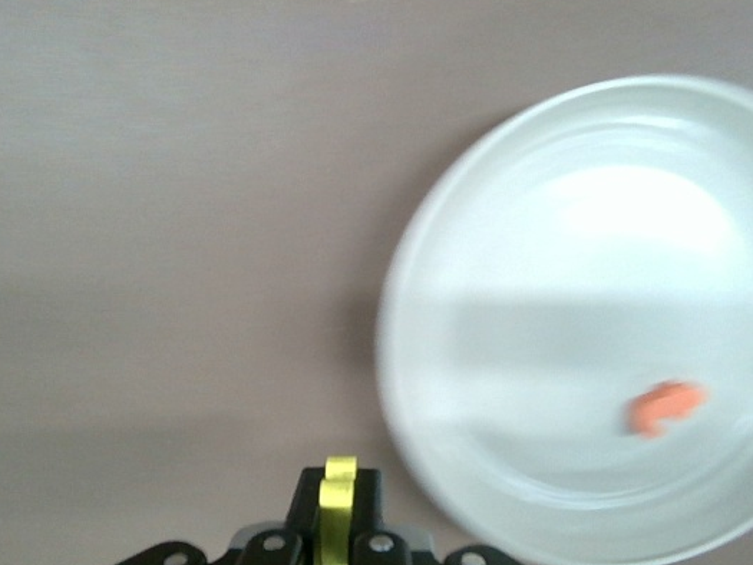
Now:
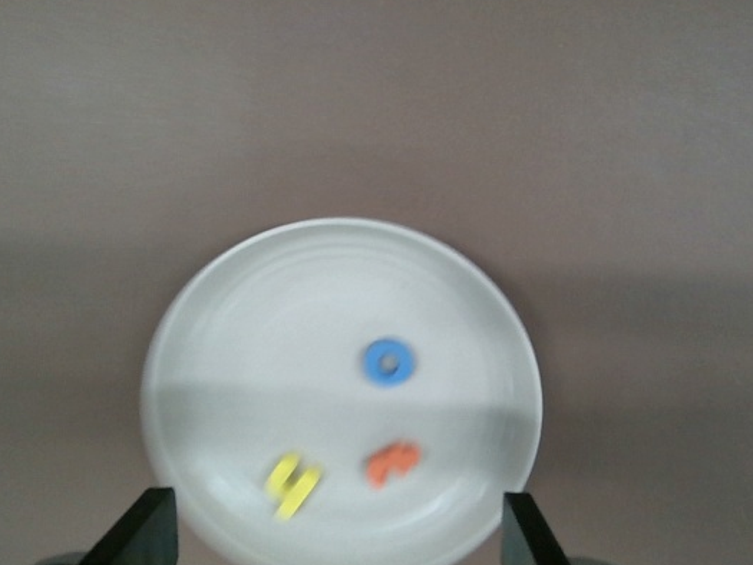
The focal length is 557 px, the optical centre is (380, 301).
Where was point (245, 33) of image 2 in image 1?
out of view
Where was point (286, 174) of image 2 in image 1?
[552, 40]
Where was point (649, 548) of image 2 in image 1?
out of view
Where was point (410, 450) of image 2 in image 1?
[686, 392]
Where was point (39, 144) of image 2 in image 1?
out of view
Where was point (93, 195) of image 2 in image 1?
[298, 66]
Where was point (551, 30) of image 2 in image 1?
out of view
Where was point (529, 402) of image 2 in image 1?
out of view
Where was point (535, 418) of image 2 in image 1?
out of view
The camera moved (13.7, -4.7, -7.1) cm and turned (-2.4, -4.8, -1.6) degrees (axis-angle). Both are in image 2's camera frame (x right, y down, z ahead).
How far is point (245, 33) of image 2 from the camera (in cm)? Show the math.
Match in image 1: out of view, so can't triangulate
Depth by eye ≈ 26.7 cm
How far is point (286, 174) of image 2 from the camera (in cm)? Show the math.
Match in image 1: (552, 40)
Lens distortion: small
With the camera's turn undone = (552, 40) rotated by (2.4, 4.8, 1.6) degrees = (617, 8)
Shift in x = 617 − 286 = 331 px
Pixels from centre = 617 − 380 = 237 px
Depth = (focal length × move right − pixels from centre × move ahead) ÷ shift = (557 × 13.7 − 237 × (-7.1)) ÷ 331 = (7630.9 − (-1682.7)) ÷ 331 = 9313.6 ÷ 331 = 28.1 cm
